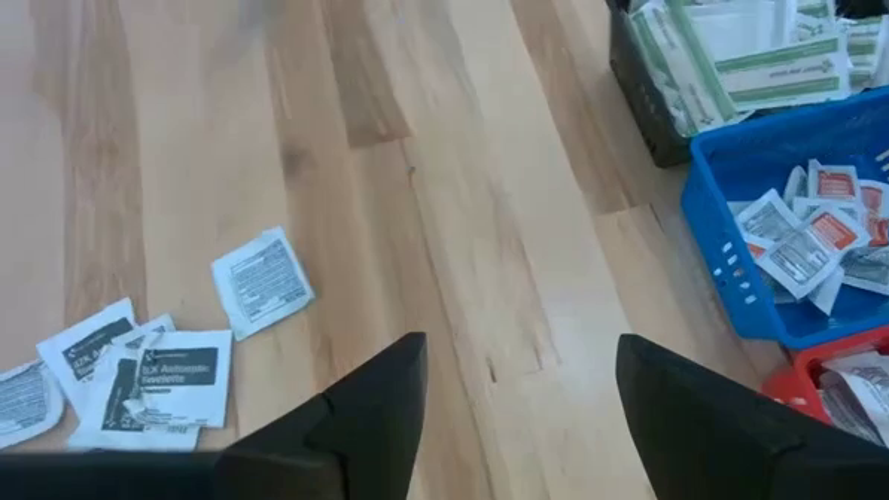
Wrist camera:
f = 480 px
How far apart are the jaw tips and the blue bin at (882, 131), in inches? Around 11.8 in, I'd say.
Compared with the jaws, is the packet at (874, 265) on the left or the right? Looks like right.
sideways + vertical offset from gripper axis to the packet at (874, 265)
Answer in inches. You'd move 8.3 in right and 1.4 in down.
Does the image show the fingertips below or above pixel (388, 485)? The fingertips appear above pixel (388, 485) in the image.
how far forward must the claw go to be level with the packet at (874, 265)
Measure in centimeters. It's 15.6 cm.
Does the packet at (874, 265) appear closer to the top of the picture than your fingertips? Yes.
